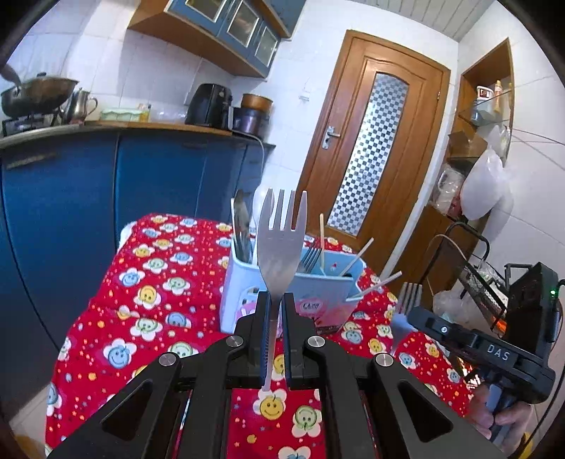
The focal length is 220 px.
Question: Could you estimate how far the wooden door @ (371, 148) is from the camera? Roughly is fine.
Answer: 1347 millimeters

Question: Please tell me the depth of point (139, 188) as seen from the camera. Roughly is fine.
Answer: 619 millimeters

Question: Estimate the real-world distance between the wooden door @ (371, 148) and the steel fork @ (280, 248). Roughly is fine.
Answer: 1546 millimeters

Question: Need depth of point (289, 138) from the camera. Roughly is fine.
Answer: 1500 millimeters

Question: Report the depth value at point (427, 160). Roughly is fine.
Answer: 1220 millimeters

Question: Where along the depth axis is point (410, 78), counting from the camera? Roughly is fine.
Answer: 1032 millimeters

